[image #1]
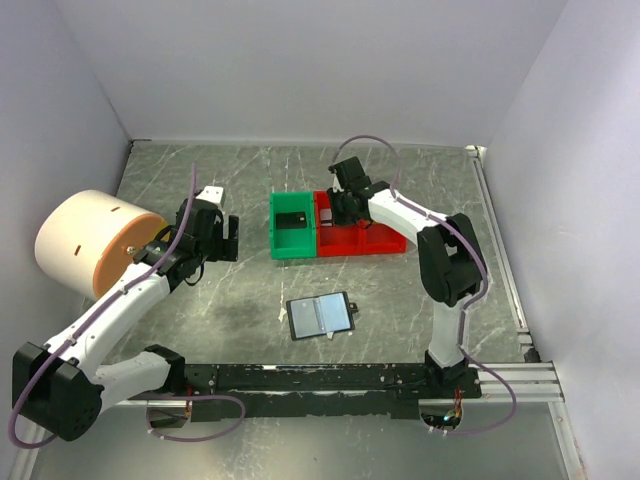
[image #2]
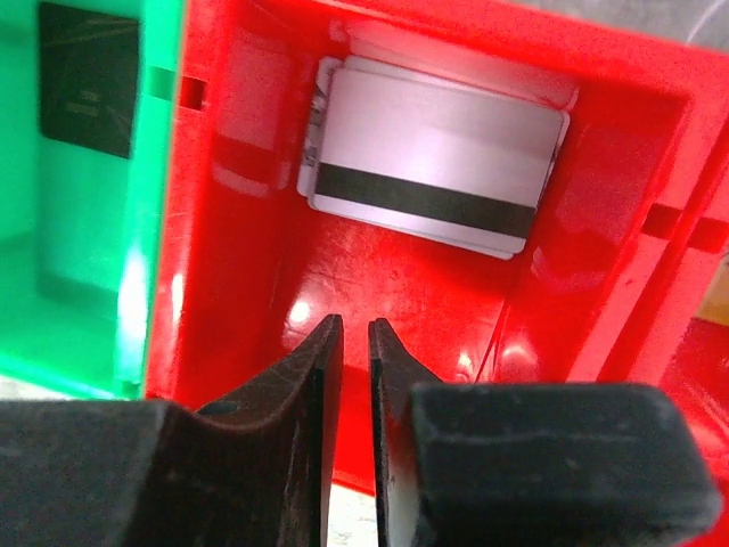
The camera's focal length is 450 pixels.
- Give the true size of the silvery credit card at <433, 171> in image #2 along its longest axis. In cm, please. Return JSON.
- {"estimate_cm": 9.1}
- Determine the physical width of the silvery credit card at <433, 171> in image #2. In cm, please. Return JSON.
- {"estimate_cm": 5.9}
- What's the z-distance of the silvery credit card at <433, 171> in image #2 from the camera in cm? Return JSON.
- {"estimate_cm": 17.4}
